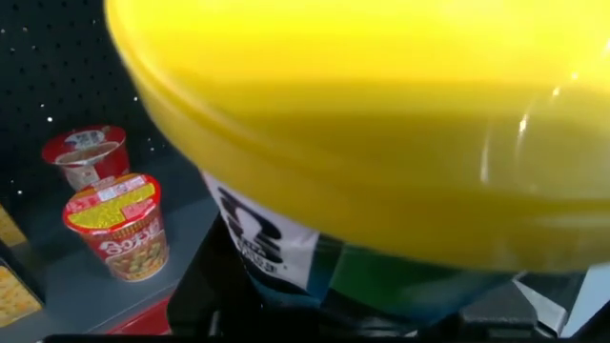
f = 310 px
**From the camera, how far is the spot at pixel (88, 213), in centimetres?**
36.0cm

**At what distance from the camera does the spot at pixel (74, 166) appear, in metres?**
0.437m

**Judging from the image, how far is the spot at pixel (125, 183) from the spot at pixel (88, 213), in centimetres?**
5.4cm

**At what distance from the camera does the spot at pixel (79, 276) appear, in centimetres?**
39.5cm

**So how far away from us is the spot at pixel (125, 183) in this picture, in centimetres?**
39.3cm

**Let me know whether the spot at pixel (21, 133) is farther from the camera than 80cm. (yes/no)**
no

